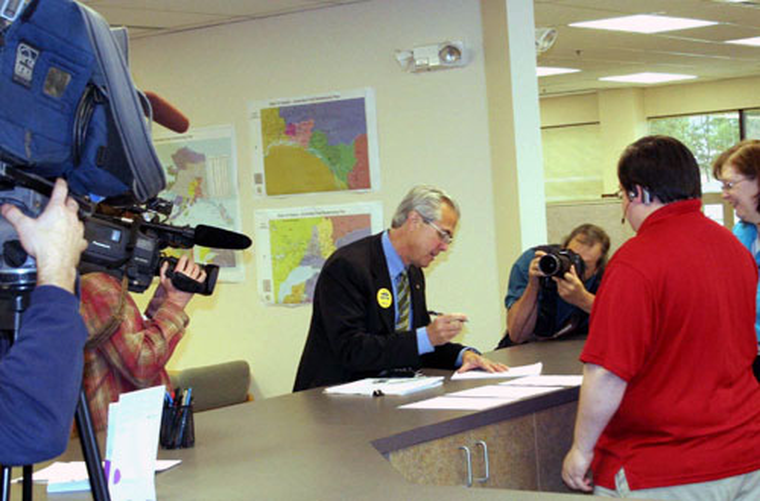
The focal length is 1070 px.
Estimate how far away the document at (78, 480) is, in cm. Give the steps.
Edge pixels: (34, 472), (177, 465)
Actual size ≈ 34.1 cm
Apparent size = √((177 - 34)² + (472 - 465)²) = 143 px
Depth = focal length × actual size / apparent size = 1070 × 34.1 / 143 = 255.2 cm
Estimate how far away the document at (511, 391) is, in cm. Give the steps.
Edge pixels: (447, 395), (561, 388)
Actual size ≈ 37.1 cm
Apparent size = √((561 - 447)² + (395 - 388)²) = 114 px
Depth = focal length × actual size / apparent size = 1070 × 37.1 / 114 = 348.2 cm
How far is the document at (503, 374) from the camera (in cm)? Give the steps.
Edge pixels: (451, 379), (542, 368)
Actual size ≈ 33.4 cm
Apparent size = √((542 - 451)² + (379 - 368)²) = 92 px
Depth = focal length × actual size / apparent size = 1070 × 33.4 / 92 = 388.5 cm
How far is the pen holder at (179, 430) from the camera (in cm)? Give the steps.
Edge pixels: (176, 405), (176, 449)
Actual size ≈ 11.7 cm
Apparent size = 449 - 405 = 44 px
Depth = focal length × actual size / apparent size = 1070 × 11.7 / 44 = 284.5 cm
